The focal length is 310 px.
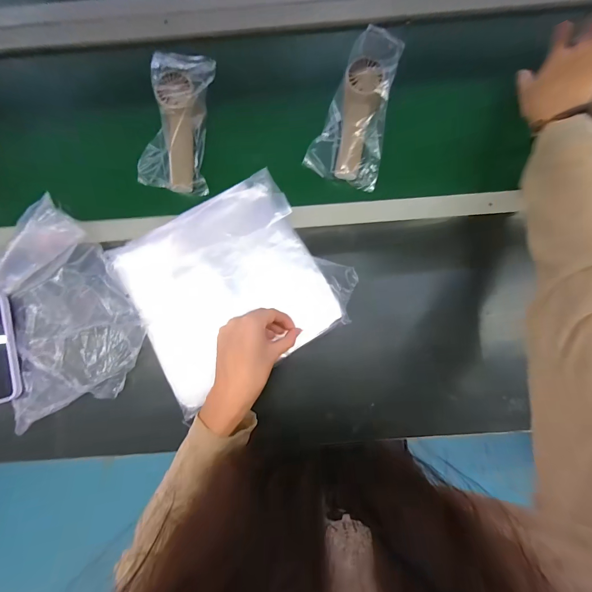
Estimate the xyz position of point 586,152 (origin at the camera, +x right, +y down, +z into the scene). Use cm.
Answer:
(29.4, -14.5, 31.5)

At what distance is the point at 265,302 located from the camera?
42.8 centimetres

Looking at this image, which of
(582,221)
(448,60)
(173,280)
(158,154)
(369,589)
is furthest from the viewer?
(448,60)

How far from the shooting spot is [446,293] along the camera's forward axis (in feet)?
1.575

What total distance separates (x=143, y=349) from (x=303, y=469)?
0.270 metres

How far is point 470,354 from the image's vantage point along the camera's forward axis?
1.496 feet

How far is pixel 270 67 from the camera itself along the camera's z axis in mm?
494

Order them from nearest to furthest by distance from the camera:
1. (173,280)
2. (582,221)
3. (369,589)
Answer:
(369,589) < (582,221) < (173,280)

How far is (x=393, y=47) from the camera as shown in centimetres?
41.4

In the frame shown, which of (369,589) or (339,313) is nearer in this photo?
(369,589)

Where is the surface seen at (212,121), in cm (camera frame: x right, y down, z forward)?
(-12.9, -26.9, 47.9)

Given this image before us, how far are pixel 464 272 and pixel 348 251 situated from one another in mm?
176

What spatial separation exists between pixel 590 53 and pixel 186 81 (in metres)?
0.510

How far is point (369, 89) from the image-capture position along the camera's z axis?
429 millimetres

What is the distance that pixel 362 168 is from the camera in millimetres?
450

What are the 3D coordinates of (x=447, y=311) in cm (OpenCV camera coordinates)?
(23.3, 2.5, 47.9)

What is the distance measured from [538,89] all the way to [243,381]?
53.1cm

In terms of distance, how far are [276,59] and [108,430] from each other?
632mm

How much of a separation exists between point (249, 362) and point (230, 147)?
357mm

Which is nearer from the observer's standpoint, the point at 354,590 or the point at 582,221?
the point at 354,590

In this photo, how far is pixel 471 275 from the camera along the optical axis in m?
0.466

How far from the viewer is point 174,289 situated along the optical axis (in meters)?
0.417

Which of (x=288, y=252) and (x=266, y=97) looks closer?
(x=288, y=252)
